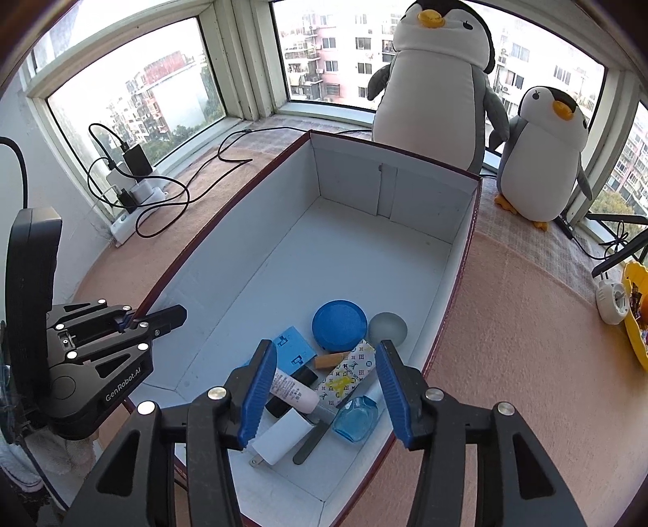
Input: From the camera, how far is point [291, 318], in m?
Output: Around 0.245 m.
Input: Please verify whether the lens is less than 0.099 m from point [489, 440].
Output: yes
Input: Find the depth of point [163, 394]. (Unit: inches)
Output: 7.3 in or so.
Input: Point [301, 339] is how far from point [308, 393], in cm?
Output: Straight line: 5.8 cm.
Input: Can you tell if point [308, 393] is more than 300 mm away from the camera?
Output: no
